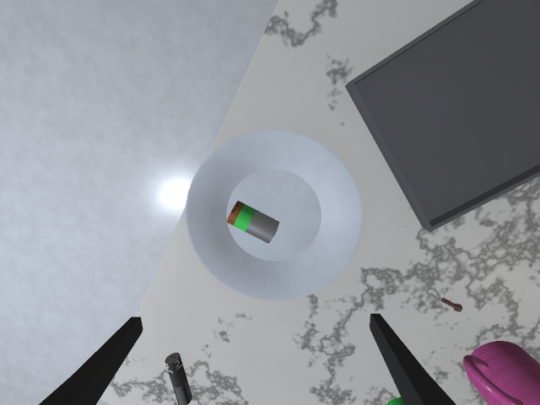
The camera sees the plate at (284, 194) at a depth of 29 cm.
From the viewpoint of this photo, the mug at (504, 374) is 27 cm away.
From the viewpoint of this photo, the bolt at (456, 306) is 29 cm away.
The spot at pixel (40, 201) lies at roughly 120 cm from the camera.
